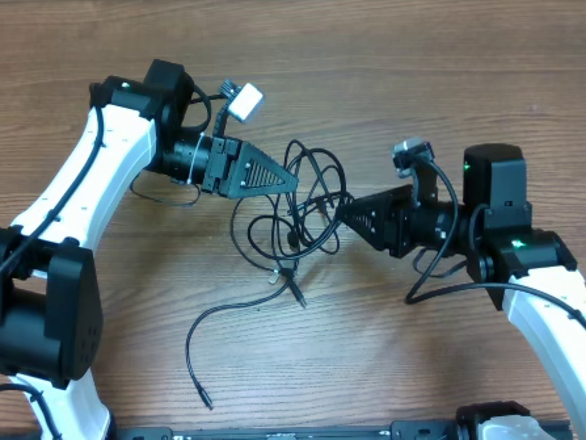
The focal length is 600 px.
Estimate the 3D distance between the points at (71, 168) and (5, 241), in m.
0.094
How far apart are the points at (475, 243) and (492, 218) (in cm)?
3.3
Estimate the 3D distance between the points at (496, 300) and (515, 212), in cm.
9.7
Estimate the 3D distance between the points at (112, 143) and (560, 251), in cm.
43.4
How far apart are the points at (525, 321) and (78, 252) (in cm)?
39.9
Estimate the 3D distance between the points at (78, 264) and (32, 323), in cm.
7.5
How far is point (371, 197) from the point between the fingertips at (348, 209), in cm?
3.4
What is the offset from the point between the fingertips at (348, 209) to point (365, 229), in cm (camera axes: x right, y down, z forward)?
1.5, 2.4, -3.7
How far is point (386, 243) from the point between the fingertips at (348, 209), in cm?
8.1
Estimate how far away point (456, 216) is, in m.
0.670
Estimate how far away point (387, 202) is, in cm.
69.7
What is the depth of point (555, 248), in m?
0.572
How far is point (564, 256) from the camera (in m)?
0.563
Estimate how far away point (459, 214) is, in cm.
67.0
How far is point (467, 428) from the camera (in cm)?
69.7
